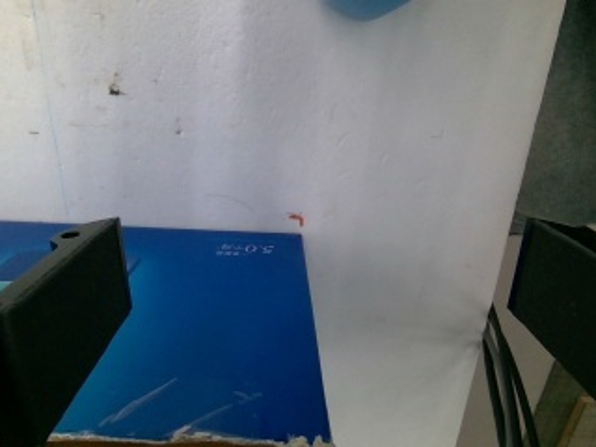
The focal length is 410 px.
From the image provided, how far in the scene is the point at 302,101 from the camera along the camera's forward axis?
9.53 inches

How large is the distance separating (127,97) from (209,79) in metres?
0.05

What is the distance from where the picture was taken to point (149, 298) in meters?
0.18

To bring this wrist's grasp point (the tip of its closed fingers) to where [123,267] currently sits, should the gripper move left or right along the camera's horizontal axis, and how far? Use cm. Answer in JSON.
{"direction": "left", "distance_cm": 4.7}

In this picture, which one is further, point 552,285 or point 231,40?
point 231,40

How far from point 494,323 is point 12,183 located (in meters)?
0.34

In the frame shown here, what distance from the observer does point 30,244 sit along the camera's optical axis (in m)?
0.23

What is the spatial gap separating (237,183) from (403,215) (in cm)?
11.1

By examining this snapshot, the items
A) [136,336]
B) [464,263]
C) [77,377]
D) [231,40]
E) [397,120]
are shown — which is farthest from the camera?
[464,263]

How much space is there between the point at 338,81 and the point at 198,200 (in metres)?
0.11

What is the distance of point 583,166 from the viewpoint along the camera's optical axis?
1.114ft

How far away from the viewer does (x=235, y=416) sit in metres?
0.12

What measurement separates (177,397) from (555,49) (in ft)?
1.25

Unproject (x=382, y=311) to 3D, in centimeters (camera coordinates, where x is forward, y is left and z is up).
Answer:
(29.6, -6.1, -6.4)

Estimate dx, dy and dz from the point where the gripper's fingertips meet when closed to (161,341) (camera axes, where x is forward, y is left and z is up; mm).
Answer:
(42, 59, -39)

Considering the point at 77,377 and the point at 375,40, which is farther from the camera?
the point at 375,40

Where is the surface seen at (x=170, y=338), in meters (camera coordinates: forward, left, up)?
(0.159, 0.051, -0.046)

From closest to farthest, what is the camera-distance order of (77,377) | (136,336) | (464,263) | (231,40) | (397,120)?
(77,377) → (136,336) → (231,40) → (397,120) → (464,263)

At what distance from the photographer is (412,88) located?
0.798 feet

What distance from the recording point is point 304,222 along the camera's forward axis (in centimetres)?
26.9

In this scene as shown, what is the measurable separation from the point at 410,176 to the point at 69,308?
0.23m

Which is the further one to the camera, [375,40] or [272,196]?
[272,196]

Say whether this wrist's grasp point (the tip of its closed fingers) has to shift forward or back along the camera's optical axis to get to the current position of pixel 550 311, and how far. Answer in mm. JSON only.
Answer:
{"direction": "back", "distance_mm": 26}

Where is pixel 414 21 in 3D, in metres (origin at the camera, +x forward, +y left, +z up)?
(0.231, -0.066, 0.115)

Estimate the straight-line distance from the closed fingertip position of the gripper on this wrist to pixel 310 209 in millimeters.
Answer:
153

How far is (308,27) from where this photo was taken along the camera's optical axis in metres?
0.23

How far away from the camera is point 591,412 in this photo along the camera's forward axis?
115.6 cm
